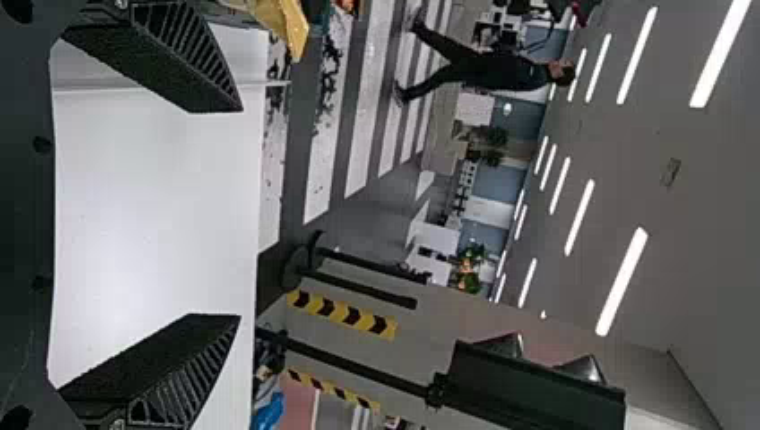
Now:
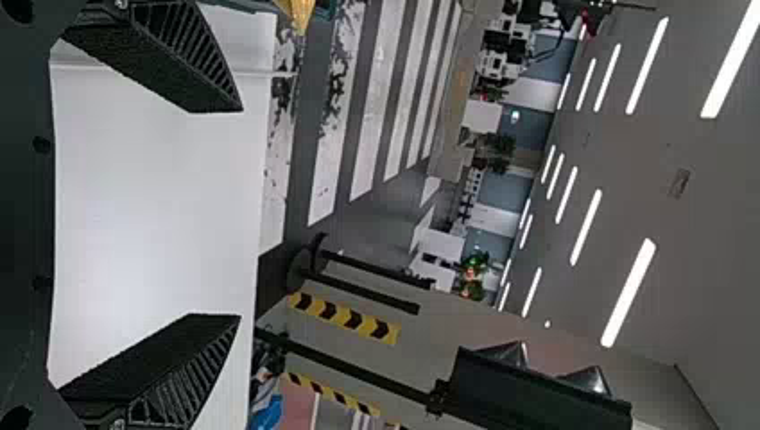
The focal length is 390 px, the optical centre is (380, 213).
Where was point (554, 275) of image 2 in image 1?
[549, 265]
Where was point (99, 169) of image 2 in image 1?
[102, 183]
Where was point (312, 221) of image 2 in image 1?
[308, 219]
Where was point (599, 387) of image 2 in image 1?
[594, 376]
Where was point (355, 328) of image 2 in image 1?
[353, 324]
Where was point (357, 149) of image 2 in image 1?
[351, 146]
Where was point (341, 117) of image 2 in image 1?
[334, 114]
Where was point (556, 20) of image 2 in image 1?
[546, 11]
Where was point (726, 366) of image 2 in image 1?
[717, 351]
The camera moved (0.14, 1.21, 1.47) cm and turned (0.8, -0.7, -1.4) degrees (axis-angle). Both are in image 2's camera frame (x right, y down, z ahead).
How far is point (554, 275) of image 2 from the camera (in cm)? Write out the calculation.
In image 1: (549, 265)
Lens distortion: small
With the camera's turn undone = (549, 265) rotated by (-0.8, 0.7, 1.4) degrees = (554, 275)
Disparity in x = 554 − 554 = 0 px, too small to triangulate
Depth by eye ≈ 713.9 cm
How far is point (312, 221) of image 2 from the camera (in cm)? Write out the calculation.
In image 1: (308, 219)
Lens distortion: small
With the camera's turn undone = (308, 219) rotated by (-0.8, 0.7, 1.4) degrees = (313, 223)
Disparity in y = 223 − 221 = 2 px, too small to triangulate
Depth by eye ≈ 275.0 cm
